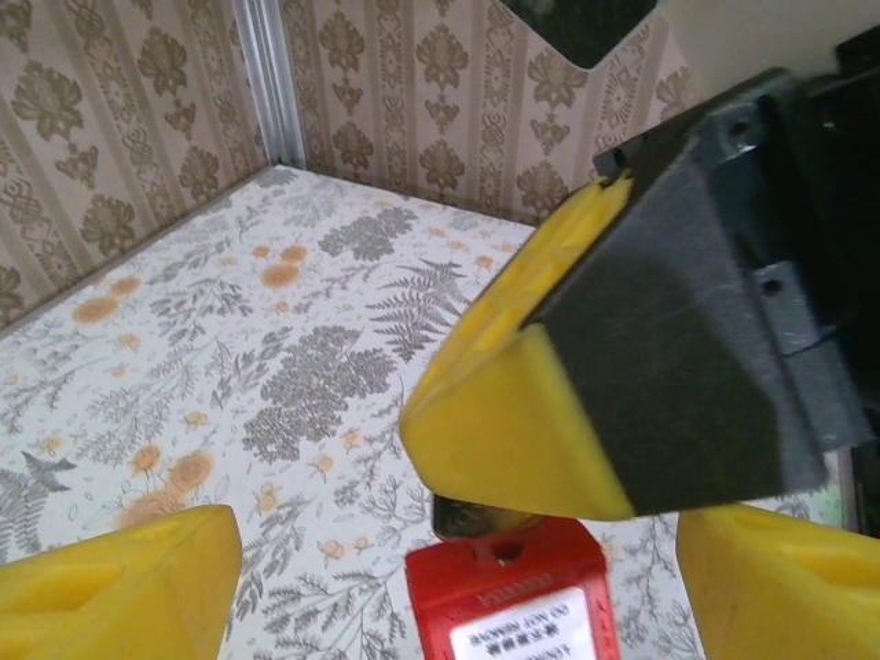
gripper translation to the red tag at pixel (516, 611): right by 1.2 centimeters; down by 2.4 centimeters; forward by 0.1 centimeters
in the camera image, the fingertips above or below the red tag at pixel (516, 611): above
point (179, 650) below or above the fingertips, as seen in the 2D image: below
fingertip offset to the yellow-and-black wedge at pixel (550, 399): right by 1.4 centimeters; up by 2.8 centimeters; back by 0.2 centimeters
